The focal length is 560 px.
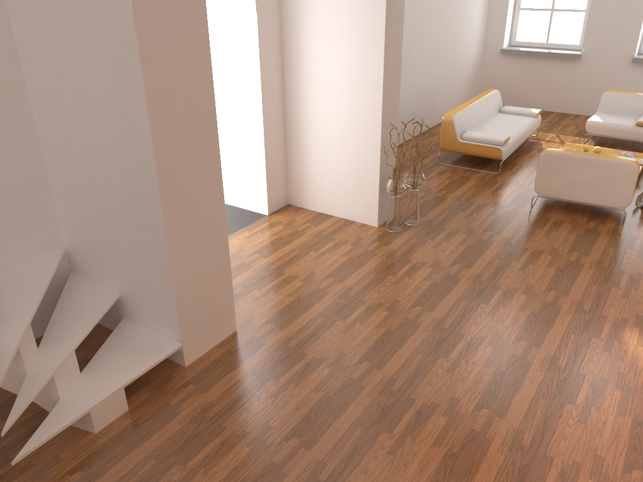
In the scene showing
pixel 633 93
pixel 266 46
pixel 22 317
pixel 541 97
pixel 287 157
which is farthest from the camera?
pixel 541 97

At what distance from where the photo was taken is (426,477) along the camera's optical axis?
9.34 ft

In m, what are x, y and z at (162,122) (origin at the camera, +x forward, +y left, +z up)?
(3.01, 0.86, 0.64)

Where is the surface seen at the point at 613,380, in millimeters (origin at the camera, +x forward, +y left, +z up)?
(3496, -1831, -877)

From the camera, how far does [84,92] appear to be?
316 cm

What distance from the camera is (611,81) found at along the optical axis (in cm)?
918

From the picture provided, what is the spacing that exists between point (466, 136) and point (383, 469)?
5.05m

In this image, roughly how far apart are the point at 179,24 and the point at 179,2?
0.11 metres

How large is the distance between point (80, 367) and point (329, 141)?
10.1ft

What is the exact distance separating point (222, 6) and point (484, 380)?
4000 millimetres

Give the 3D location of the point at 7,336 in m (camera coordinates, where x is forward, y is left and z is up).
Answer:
(3.02, 1.70, -0.52)

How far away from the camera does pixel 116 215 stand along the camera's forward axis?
344cm

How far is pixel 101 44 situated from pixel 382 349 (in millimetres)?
2525

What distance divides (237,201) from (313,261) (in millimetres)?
1532

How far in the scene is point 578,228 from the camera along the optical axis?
217 inches

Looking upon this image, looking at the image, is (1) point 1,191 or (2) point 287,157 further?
(2) point 287,157

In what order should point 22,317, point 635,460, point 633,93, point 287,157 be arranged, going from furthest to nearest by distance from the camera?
point 633,93, point 287,157, point 22,317, point 635,460

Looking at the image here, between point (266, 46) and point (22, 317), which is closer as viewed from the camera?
point (22, 317)

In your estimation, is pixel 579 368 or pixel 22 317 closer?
pixel 22 317

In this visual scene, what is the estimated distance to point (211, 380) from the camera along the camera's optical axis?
3540mm

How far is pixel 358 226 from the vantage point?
5.61 meters

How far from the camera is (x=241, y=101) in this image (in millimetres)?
5504

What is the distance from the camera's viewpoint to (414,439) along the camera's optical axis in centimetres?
308
